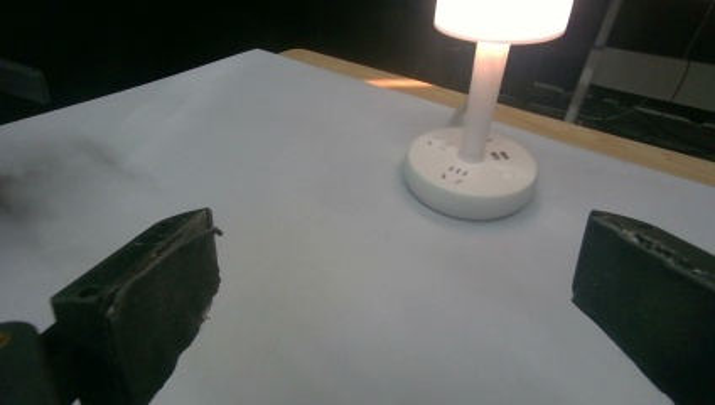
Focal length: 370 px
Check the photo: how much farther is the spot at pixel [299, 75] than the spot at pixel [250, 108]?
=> approx. 94 mm
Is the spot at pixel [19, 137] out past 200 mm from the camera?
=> yep
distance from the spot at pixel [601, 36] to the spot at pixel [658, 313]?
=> approx. 1931 mm
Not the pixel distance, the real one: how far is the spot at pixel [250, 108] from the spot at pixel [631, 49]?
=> approx. 1785 mm
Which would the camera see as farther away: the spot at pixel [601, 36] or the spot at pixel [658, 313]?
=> the spot at pixel [601, 36]
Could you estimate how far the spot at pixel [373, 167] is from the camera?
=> approx. 376 mm
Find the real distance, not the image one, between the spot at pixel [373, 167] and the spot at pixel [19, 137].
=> approx. 415 mm
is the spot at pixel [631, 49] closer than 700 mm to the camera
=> nope
